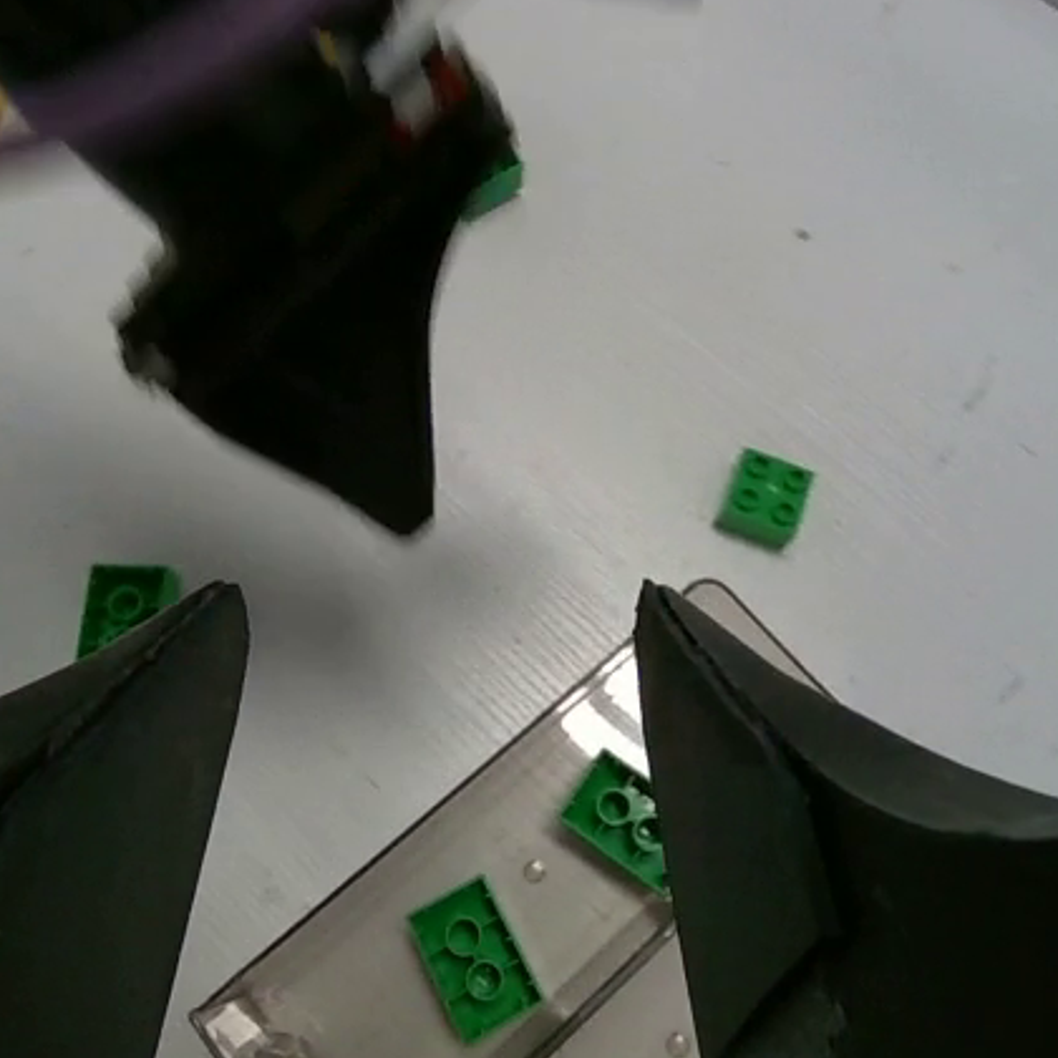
Determine the physical width of the green lego at [467, 948]. Measure in millimetres. Digits only. -> 31
How long is the green lego at [467, 948] in actual size? Measure in millimetres. Digits only. -> 46
